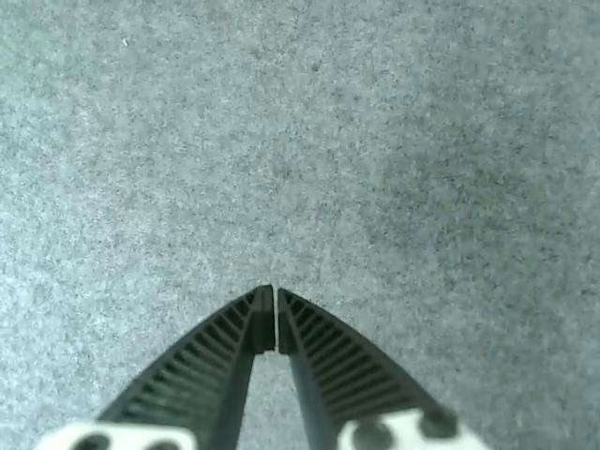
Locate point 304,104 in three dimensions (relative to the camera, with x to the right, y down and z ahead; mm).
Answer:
(3, -72, 250)

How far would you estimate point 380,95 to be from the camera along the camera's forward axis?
0.810 ft

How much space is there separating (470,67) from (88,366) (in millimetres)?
282

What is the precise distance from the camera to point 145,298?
0.25m

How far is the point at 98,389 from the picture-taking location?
0.25m

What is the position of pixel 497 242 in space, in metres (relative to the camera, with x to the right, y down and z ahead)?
(0.111, 0.009, 0.236)

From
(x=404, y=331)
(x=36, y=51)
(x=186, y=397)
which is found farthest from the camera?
(x=36, y=51)

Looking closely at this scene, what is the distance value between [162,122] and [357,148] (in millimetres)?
118

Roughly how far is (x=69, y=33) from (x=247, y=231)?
16.9 centimetres

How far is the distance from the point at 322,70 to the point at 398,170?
0.07m

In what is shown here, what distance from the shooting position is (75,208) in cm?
25.7

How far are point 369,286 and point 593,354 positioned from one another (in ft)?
0.41

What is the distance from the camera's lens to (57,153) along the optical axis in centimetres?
26.0

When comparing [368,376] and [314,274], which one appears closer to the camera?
[368,376]

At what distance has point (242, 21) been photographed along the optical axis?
0.842 feet

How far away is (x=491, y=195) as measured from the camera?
0.24 m

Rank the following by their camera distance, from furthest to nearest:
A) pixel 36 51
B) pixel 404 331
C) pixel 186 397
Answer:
1. pixel 36 51
2. pixel 404 331
3. pixel 186 397

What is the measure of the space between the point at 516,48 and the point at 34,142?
29.3 centimetres

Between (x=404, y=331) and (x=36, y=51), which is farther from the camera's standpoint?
(x=36, y=51)

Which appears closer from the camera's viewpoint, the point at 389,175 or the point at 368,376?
the point at 368,376

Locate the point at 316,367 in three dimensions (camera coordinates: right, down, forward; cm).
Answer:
(0.4, 3.2, 9.6)

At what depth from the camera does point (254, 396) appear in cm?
24.0

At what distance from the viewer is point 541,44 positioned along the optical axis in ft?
0.80
